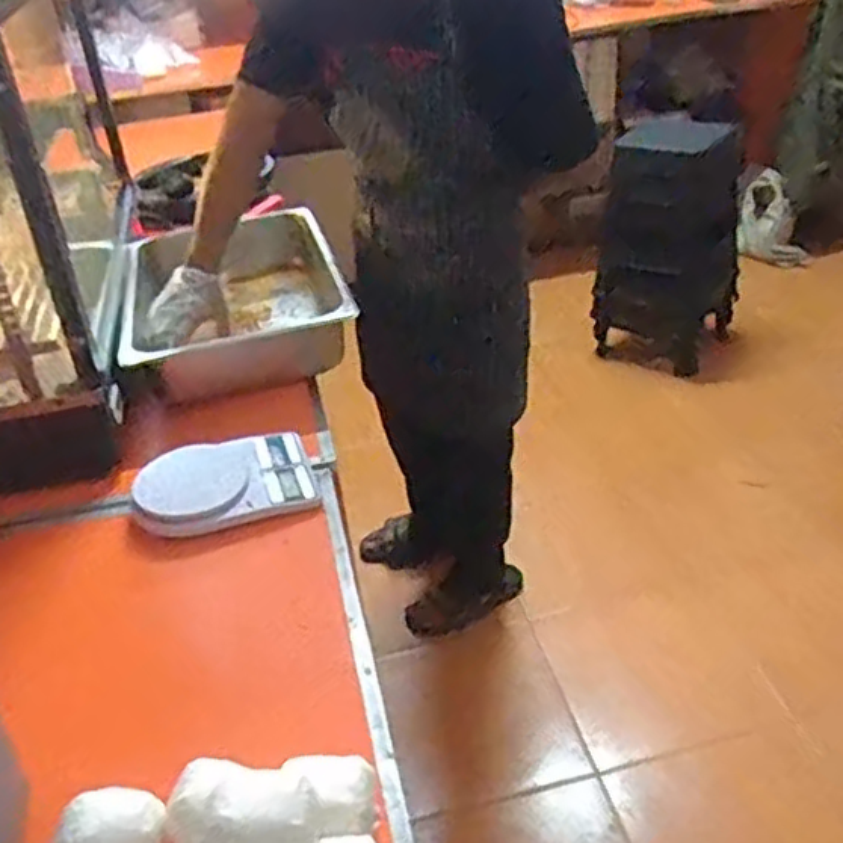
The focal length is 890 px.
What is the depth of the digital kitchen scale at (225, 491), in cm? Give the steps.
Edges: (130, 507), (310, 461)
Real size ≈ 23.1 cm
Apparent size = √((310 − 130)² + (507 − 461)²) = 186 px
Distance from the camera = focal length × real size ÷ apparent size = 890 × 23.1 ÷ 186 = 110.5 cm
